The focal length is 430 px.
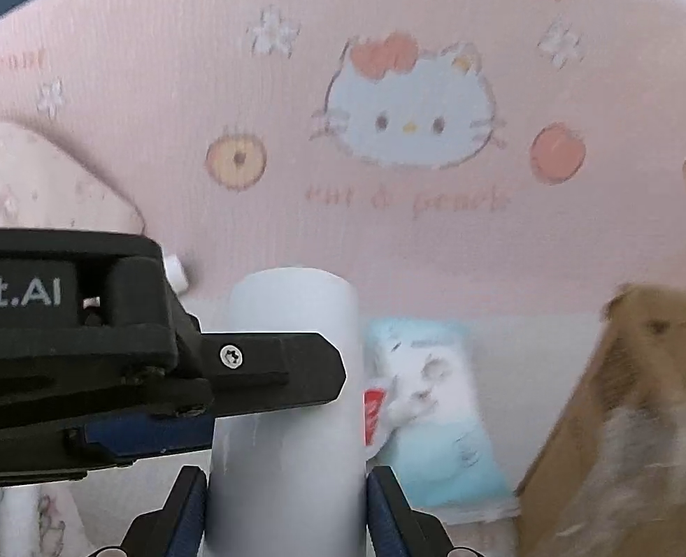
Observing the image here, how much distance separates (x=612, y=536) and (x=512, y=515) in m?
0.112

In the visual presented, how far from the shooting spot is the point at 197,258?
0.480 m

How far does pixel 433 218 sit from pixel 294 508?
0.405 meters

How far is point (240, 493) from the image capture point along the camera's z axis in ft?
0.304

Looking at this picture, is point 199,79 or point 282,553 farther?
point 199,79

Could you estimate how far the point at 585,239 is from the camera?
447 mm

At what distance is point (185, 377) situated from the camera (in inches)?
2.55

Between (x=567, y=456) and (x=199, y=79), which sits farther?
(x=199, y=79)

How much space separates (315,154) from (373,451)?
1.010 feet

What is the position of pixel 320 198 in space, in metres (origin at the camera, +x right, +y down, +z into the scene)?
(-0.022, -0.087, 0.460)

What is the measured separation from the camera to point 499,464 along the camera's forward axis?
293 mm

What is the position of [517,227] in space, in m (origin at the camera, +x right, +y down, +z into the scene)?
(0.196, -0.063, 0.457)

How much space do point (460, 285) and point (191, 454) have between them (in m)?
0.316

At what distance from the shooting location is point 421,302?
442 mm

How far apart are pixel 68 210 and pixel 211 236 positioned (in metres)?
0.176

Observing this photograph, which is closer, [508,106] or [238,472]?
[238,472]

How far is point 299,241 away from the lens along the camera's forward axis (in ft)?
1.536

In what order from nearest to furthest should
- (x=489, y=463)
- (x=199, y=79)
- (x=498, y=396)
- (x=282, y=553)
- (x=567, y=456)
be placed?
(x=282, y=553) → (x=567, y=456) → (x=489, y=463) → (x=498, y=396) → (x=199, y=79)

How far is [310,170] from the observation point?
454mm

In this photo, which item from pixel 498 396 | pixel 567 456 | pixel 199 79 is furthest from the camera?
pixel 199 79

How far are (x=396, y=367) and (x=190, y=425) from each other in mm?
242

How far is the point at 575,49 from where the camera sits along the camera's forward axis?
1.266 feet

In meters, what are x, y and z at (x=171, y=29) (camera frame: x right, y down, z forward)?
(-0.172, -0.288, 0.398)
